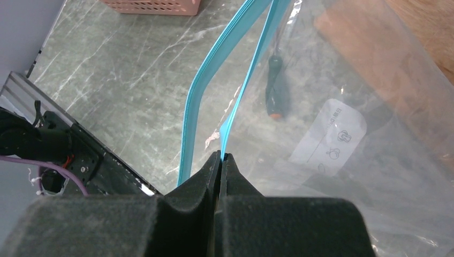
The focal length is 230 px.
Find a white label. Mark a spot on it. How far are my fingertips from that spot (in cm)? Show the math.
Where the fingertips would meet: at (222, 156), depth ≈ 14.9 cm
White label: at (326, 145), depth ≈ 30.1 cm
Ahead = object depth - fingertip depth = 30.1 - 14.9 = 15.2 cm
Right of the fingertips ≈ 13.0 cm
Down from the fingertips ≈ 0.5 cm
Distance = √(ahead² + right² + down²) = √(15.2² + 13.0² + 0.5²) = 20.0 cm
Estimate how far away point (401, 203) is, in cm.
26.4
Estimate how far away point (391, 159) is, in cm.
27.3
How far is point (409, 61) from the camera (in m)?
0.27
